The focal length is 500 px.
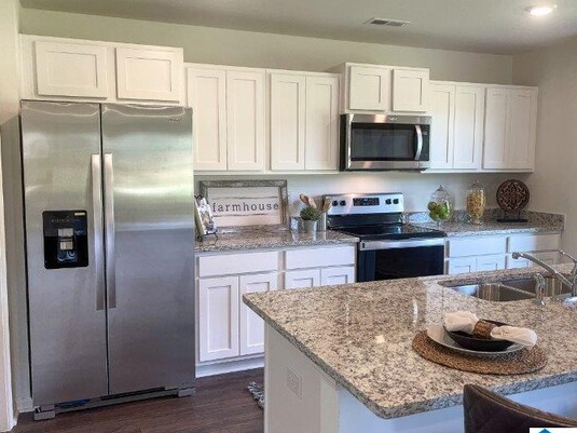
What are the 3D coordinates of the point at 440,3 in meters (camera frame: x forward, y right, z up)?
(3.11, 0.94, 1.32)

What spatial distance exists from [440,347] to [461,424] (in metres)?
0.27

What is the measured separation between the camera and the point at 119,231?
2.85 metres

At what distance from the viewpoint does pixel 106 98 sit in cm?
303

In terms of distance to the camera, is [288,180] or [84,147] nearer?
[84,147]

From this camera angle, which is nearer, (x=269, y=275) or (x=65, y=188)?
(x=65, y=188)

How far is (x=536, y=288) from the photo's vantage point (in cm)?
219

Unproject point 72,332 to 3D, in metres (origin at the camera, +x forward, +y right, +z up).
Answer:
(2.83, -1.21, -0.64)

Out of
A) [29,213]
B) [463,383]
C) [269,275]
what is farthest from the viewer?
[269,275]

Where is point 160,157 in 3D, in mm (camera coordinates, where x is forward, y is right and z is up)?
(2904, -740, 343)

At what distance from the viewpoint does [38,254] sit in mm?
2727

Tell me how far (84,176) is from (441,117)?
9.31 feet

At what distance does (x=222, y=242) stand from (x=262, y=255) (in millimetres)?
279

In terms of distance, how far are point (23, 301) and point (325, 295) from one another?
1879 millimetres

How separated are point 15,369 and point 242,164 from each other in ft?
6.14

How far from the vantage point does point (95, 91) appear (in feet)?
9.84

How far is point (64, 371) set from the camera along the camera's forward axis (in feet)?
9.32

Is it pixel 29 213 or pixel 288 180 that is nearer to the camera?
pixel 29 213

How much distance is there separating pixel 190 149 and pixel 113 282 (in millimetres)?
876

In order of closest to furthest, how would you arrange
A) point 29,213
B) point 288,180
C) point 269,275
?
point 29,213
point 269,275
point 288,180

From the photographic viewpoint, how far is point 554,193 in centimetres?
436

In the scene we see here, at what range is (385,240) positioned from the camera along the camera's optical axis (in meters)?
3.68

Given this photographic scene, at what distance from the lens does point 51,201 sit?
2715 mm
